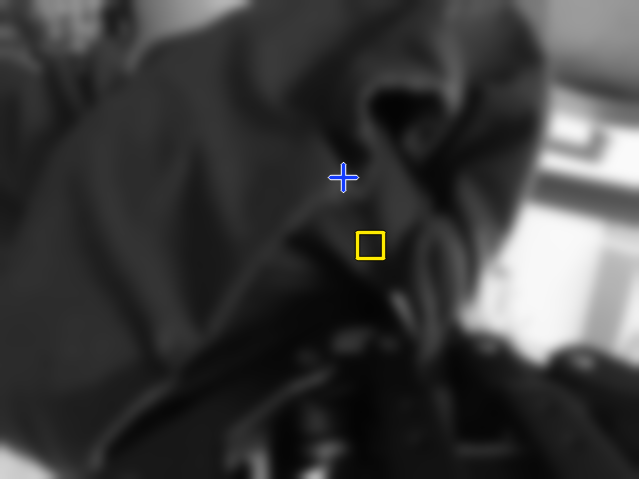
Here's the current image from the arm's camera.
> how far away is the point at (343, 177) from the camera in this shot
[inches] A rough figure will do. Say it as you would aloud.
five inches
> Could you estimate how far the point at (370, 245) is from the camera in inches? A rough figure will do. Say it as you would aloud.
five inches
